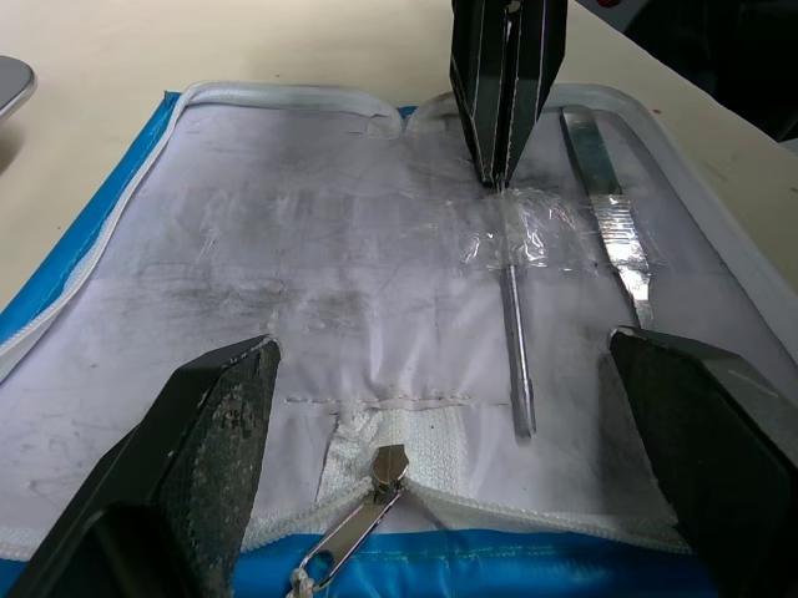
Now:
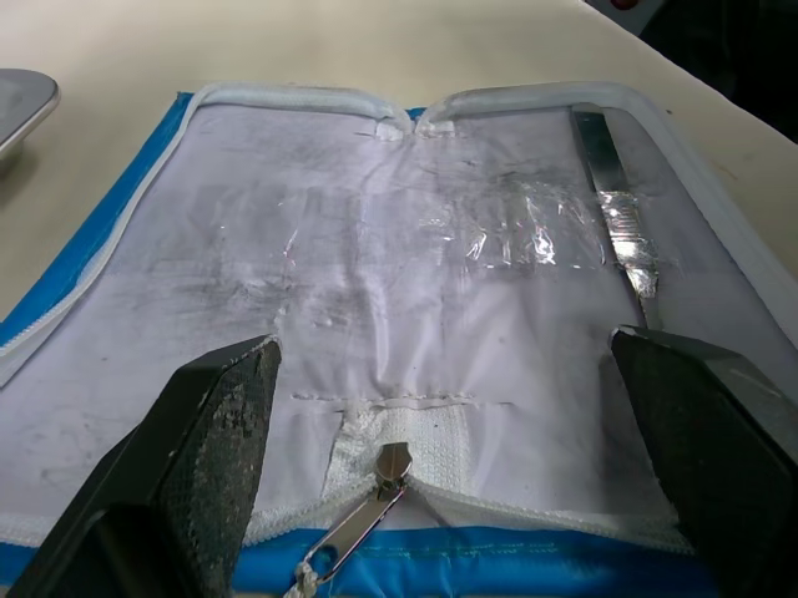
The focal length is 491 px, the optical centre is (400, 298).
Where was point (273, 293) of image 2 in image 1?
[265, 297]
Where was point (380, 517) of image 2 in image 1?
[377, 521]
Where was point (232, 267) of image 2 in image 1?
[223, 270]
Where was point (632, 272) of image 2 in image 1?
[625, 273]
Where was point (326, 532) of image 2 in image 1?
[321, 537]
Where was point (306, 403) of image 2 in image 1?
[299, 406]
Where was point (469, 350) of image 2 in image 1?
[464, 352]
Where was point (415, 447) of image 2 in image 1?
[412, 449]
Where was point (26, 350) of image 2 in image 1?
[12, 356]
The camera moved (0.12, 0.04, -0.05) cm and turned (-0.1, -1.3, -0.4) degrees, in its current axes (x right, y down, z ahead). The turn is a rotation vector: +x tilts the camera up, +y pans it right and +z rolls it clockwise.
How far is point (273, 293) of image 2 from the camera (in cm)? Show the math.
Same point in image 1: (265, 297)
Lens distortion: small
With the camera's turn undone = (265, 297) rotated by (0.1, 1.3, 0.4) degrees = (277, 295)
Parallax in x = 277 - 273 = 4 px, too small to triangulate
Estimated depth ≈ 12.0 cm
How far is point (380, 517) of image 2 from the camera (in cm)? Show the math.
Same point in image 1: (377, 521)
Lens distortion: small
With the camera's turn undone = (377, 521) rotated by (0.1, 1.3, 0.4) degrees = (387, 520)
Parallax in x = 387 - 380 = 7 px, too small to triangulate
Estimated depth ≈ 8.1 cm
